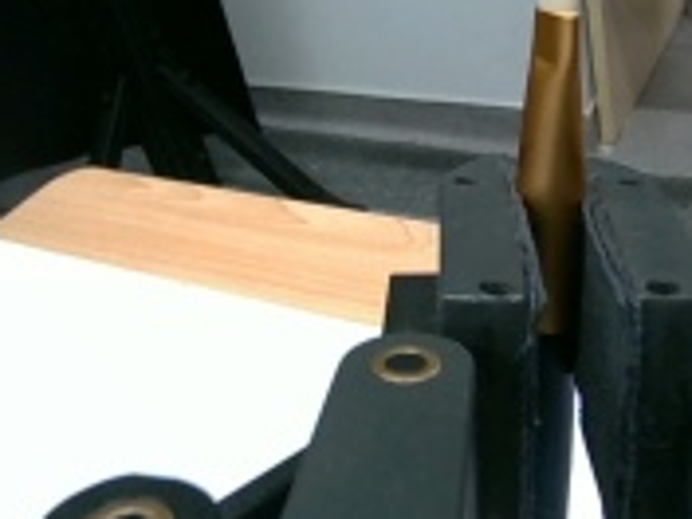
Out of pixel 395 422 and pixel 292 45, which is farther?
pixel 292 45

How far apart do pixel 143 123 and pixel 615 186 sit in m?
1.566

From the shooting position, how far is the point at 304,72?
171.3cm

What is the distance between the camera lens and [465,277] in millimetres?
82

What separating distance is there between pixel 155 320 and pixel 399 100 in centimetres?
128.2

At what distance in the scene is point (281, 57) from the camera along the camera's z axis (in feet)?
5.635

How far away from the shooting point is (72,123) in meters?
1.577

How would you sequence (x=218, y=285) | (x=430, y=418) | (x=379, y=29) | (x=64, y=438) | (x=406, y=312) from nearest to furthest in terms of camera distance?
(x=430, y=418) < (x=406, y=312) < (x=64, y=438) < (x=218, y=285) < (x=379, y=29)

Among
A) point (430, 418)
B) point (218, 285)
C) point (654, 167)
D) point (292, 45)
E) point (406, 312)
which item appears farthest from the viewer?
point (292, 45)

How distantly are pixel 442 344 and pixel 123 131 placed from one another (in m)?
1.591

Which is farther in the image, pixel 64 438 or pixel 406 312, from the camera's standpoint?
pixel 64 438

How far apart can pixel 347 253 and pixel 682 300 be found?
39.2cm

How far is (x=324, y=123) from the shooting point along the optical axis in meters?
1.791

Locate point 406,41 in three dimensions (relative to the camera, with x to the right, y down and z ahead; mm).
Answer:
(114, -401, 1543)

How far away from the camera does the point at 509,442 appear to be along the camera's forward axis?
3.20 inches

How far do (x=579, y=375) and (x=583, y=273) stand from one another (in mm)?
12

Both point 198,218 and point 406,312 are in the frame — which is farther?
point 198,218

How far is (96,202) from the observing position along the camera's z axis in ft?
1.890

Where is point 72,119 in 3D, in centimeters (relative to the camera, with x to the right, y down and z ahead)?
(-47.6, -25.1, 157.5)

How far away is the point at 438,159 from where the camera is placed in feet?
5.261

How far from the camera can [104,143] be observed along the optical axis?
1.572m

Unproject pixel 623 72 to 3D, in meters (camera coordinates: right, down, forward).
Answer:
(0.505, -0.339, 1.485)
